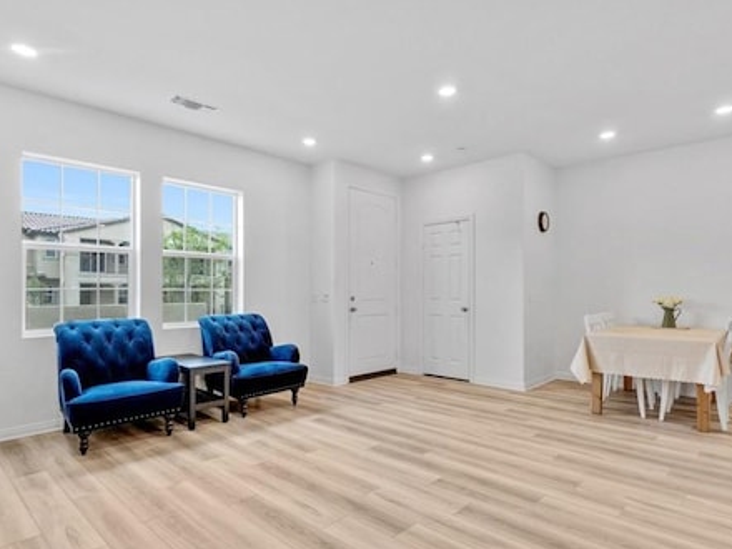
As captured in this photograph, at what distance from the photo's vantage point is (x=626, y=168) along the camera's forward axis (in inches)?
217

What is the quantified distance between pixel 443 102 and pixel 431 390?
3167 millimetres

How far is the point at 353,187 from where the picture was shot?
595 centimetres

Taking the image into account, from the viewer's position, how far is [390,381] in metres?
5.84

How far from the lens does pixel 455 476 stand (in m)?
2.84

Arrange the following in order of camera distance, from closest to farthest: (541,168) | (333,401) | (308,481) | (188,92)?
(308,481), (188,92), (333,401), (541,168)

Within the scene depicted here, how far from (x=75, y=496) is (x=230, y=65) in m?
2.94

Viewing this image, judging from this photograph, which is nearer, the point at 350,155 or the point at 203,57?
the point at 203,57

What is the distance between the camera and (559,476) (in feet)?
9.24

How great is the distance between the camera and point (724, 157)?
15.9 ft

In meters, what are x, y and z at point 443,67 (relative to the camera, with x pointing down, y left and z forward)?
(-1.51, -0.56, 3.35)

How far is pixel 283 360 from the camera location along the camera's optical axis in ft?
15.7

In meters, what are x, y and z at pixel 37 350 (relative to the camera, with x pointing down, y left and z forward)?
(0.63, 2.71, 3.77)

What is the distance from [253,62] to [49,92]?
74.1 inches

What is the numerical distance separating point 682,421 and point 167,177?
538 cm

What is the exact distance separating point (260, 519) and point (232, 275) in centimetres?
336

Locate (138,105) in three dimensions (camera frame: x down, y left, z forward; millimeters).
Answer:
(-1481, 1997, 4067)

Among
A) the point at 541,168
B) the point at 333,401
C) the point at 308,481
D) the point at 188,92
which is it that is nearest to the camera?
the point at 308,481

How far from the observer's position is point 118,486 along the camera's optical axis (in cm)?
269

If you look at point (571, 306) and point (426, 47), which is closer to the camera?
point (426, 47)

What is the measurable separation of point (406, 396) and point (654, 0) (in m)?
3.95

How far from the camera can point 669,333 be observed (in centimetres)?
428

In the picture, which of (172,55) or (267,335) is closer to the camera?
(172,55)
